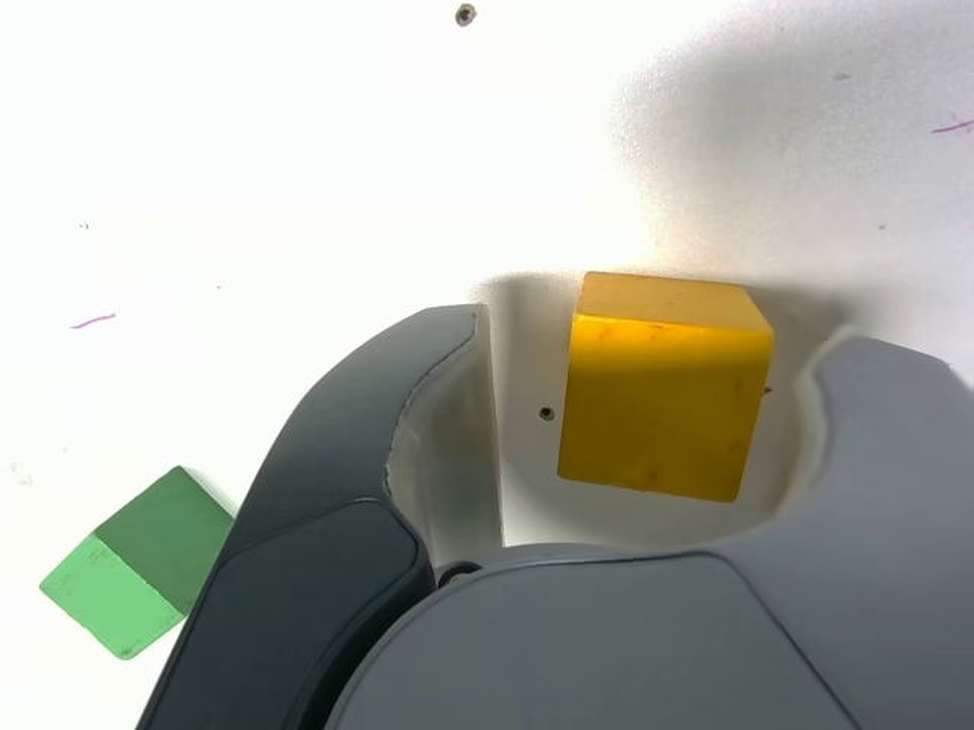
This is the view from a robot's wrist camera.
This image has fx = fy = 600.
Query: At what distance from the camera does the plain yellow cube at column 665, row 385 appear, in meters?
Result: 0.13
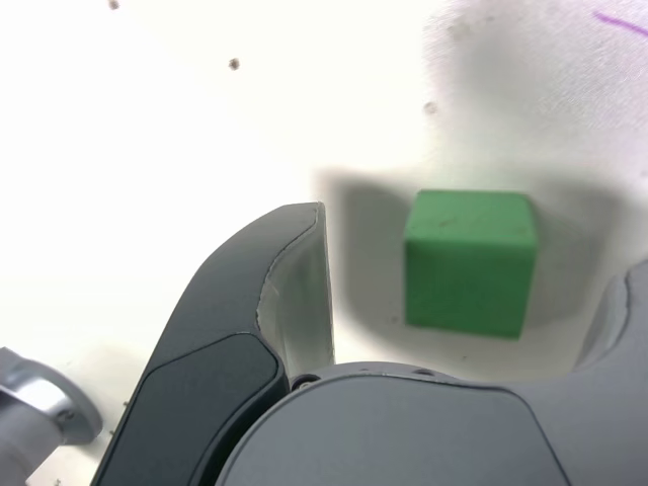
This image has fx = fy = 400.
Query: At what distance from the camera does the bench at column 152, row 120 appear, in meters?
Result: 0.19
